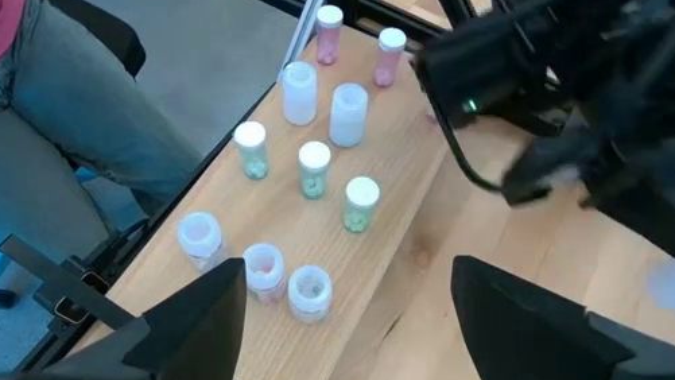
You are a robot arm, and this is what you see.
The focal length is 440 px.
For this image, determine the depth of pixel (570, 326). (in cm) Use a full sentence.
From the viewpoint of this photo, pixel (570, 326) is 7 centimeters away.
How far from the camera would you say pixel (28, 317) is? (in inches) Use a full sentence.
Pixel (28, 317) has a depth from the camera of 47 inches.
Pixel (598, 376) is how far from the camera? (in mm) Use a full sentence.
Pixel (598, 376) is at a depth of 62 millimeters.
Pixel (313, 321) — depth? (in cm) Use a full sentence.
Pixel (313, 321) lies at roughly 35 centimeters from the camera.
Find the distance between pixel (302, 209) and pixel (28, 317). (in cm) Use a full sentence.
The distance of pixel (302, 209) from pixel (28, 317) is about 120 centimeters.
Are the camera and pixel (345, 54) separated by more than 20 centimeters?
yes
